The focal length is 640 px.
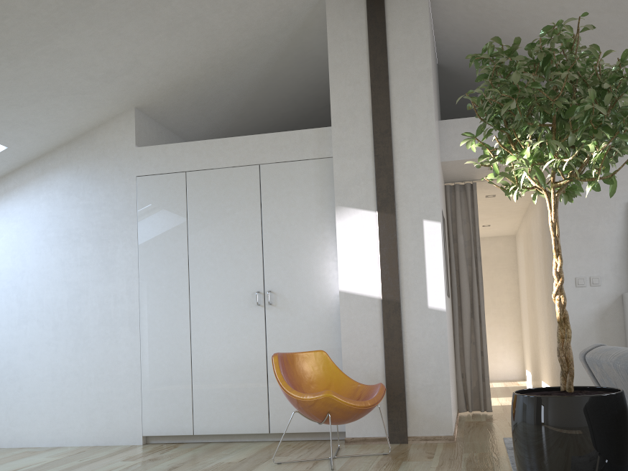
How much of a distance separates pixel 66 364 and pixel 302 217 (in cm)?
238

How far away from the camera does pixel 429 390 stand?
180 inches

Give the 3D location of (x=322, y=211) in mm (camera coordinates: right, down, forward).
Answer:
(68, -189, 5137)

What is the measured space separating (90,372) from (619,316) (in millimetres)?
4423

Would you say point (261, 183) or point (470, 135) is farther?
point (261, 183)

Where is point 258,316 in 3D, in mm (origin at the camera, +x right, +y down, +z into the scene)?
(-448, 658, 5138)

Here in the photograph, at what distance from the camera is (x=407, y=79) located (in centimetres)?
497

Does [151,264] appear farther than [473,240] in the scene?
No

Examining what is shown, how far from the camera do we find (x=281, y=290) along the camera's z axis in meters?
5.12

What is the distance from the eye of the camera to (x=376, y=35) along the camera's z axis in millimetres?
5060

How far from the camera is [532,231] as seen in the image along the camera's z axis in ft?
24.6

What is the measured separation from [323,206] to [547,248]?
97.3 inches

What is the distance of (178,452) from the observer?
4.74 metres

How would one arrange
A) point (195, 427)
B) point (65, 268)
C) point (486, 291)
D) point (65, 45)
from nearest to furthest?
point (65, 45) < point (195, 427) < point (65, 268) < point (486, 291)

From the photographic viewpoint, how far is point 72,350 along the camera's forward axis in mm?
5483

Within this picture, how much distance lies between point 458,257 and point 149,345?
3.01m

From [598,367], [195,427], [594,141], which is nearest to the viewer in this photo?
[594,141]

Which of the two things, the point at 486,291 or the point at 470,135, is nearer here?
the point at 470,135

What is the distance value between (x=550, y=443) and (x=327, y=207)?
318 cm

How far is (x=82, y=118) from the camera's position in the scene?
18.1 feet

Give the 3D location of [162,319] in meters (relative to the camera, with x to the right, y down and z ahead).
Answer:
(-1.25, 0.70, 5.33)

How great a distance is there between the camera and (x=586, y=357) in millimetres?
3573

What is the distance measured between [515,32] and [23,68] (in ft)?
12.4
